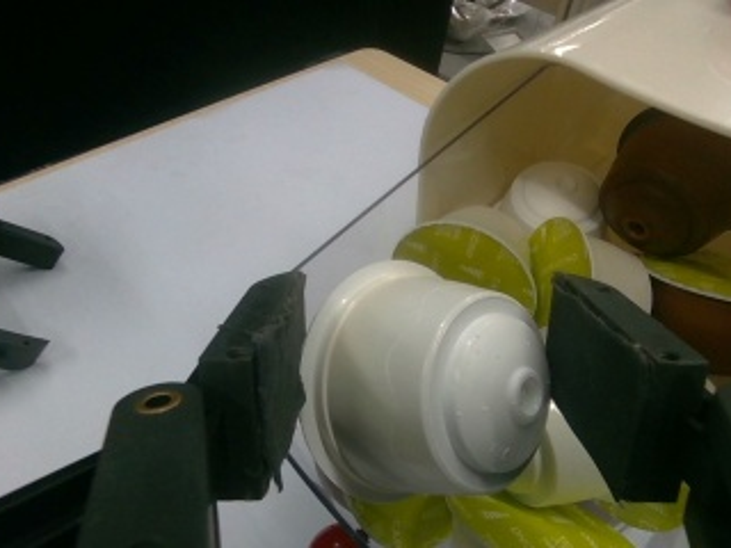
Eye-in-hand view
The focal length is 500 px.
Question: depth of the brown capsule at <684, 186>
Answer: 149 millimetres

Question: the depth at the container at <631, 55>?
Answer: 116 millimetres

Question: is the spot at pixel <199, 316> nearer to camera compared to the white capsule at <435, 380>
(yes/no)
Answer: No

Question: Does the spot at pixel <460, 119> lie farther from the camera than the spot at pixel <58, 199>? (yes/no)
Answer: No

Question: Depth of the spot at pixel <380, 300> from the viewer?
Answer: 93 millimetres

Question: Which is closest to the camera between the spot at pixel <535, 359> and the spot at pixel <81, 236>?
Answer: The spot at pixel <535, 359>

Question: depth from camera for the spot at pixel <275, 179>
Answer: 414 millimetres

